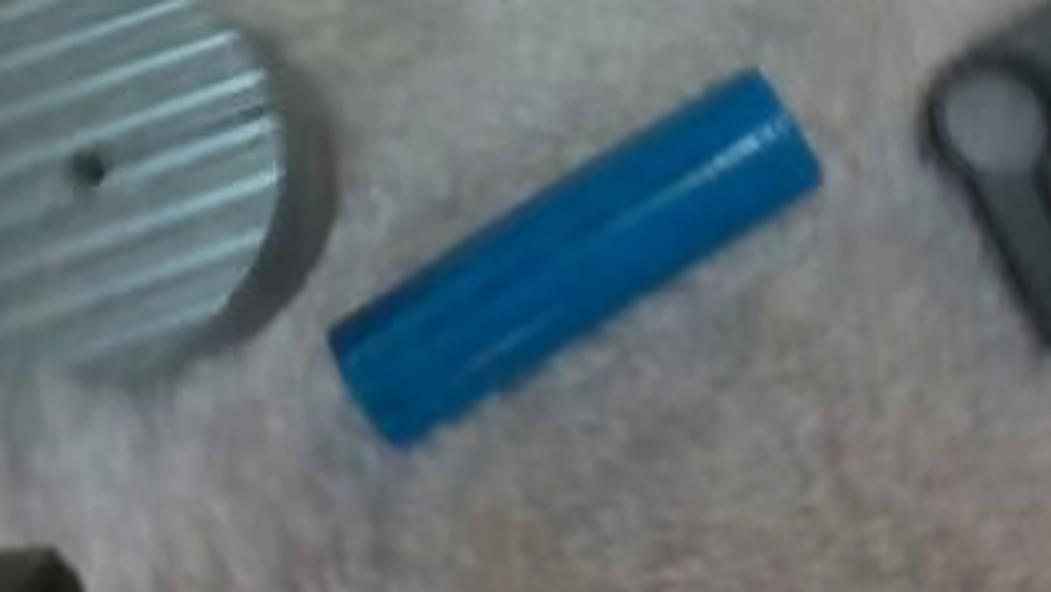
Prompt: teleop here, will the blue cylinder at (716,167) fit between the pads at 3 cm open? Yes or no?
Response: yes

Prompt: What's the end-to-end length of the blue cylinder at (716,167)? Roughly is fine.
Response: about 6 cm

